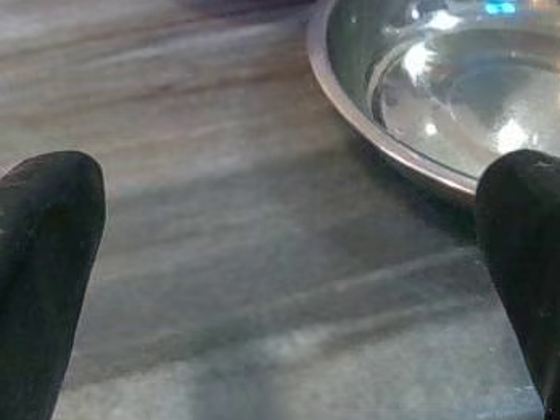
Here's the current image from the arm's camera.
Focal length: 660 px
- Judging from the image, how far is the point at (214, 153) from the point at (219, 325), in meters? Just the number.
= 0.060
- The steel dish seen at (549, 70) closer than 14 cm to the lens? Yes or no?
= No
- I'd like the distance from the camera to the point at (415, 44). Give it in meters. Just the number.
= 0.221
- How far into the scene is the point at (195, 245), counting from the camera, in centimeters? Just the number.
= 17.6
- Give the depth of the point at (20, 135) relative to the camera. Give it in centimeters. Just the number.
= 20.6
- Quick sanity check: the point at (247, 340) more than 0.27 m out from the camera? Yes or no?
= No
